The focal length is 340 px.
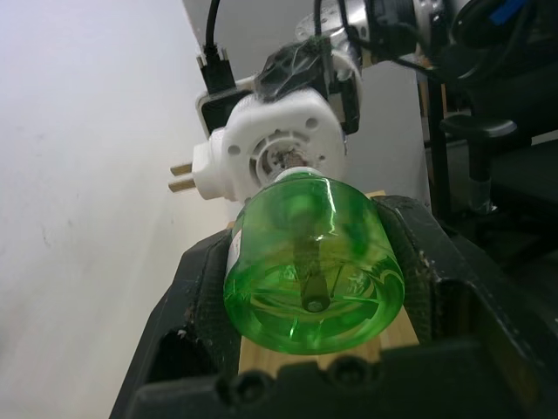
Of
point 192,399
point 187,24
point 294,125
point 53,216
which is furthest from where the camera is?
point 187,24

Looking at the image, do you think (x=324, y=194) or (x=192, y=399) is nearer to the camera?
(x=192, y=399)

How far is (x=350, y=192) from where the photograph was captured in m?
0.092

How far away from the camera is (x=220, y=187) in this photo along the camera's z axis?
16.9cm

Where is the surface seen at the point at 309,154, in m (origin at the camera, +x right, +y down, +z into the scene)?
(0.013, -0.024, 0.153)

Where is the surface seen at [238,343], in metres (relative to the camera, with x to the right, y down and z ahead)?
(-0.011, 0.034, 0.087)

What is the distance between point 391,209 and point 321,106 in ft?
0.232

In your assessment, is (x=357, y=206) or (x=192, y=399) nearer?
(x=192, y=399)

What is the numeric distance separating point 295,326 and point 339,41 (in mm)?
210

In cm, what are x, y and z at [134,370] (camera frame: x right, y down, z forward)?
(-2.8, 3.1, 6.5)

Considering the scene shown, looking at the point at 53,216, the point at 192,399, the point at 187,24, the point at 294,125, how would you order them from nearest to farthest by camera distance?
the point at 192,399
the point at 294,125
the point at 53,216
the point at 187,24

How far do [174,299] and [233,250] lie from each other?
2.0cm

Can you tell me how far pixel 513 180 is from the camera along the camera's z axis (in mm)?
872

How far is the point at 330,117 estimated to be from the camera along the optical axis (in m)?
0.145

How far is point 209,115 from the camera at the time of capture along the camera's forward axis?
0.738 feet

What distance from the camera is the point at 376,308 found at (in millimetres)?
84

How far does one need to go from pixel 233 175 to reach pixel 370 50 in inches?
7.44

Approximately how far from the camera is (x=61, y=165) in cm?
34.5

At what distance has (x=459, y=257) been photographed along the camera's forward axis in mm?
67

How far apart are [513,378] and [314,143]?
111 mm

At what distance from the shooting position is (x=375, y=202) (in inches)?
3.74

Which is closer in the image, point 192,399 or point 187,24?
point 192,399
